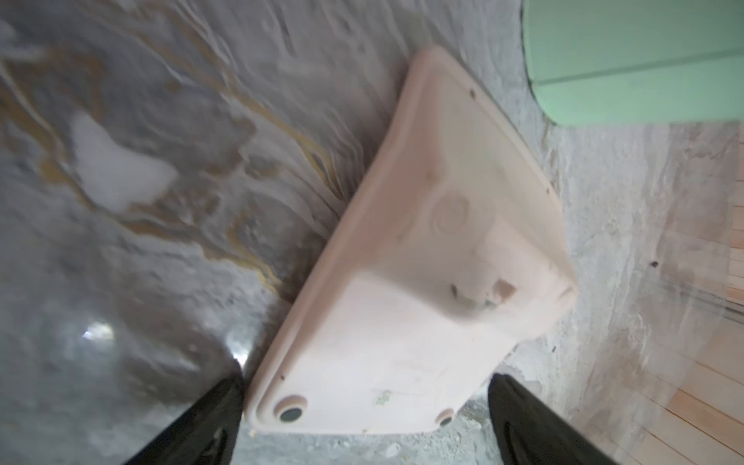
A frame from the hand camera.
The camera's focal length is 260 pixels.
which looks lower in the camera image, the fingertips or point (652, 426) point (652, 426)
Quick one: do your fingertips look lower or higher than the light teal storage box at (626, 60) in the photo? lower
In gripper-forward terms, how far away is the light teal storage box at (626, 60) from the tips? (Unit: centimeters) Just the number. 4.1
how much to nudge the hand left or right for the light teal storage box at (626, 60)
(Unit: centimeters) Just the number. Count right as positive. +8.7
